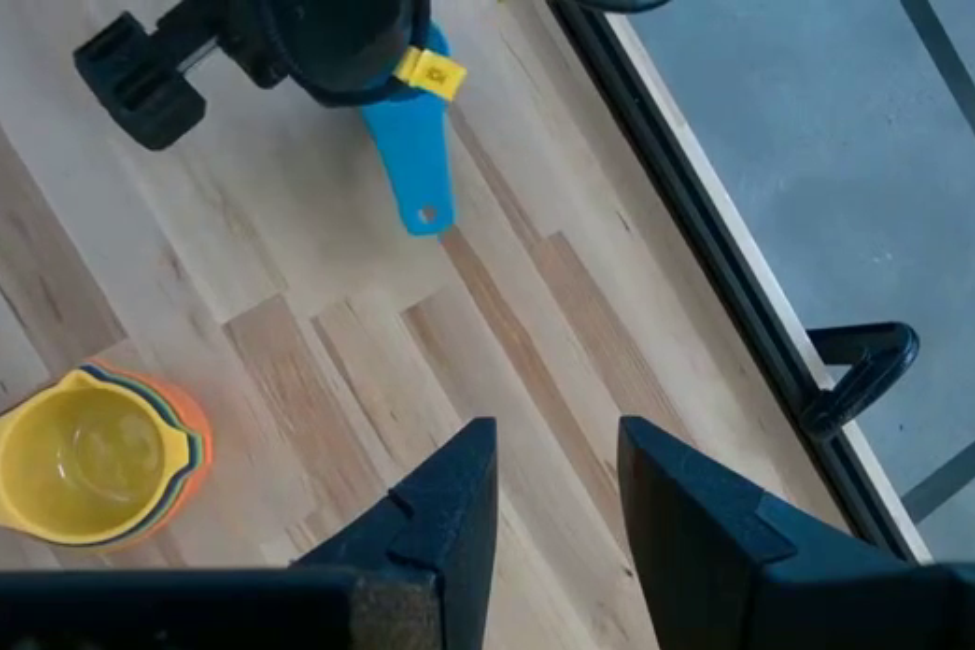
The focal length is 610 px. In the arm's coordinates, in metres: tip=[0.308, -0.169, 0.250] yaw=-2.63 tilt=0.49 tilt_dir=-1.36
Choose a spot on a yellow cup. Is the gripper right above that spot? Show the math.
Yellow cup: at (71, 469)
Going straight down, the gripper lands at: (459, 415)
Error right in the picture ≈ -0.195 m
Error up in the picture ≈ -0.026 m
Picture right, in the arm's axes = (cos(yaw), sin(yaw)) = (cos(-2.63), sin(-2.63)) = (-0.872, -0.490)
Picture up, in the arm's axes = (-sin(yaw), cos(yaw)) = (0.490, -0.872)
Move = error right × picture right + error up × picture up = -0.195 × (-0.872, -0.490) + (-0.026) × (0.490, -0.872) = (0.157, 0.118) m
New position = tip + move = (0.308, -0.169) + (0.157, 0.118) = (0.465, -0.051) m
Length of the move = √(0.157² + 0.118²) = 0.196 m
Lined up (within 0.02 m)? 0.196 ≥ 0.02, so no
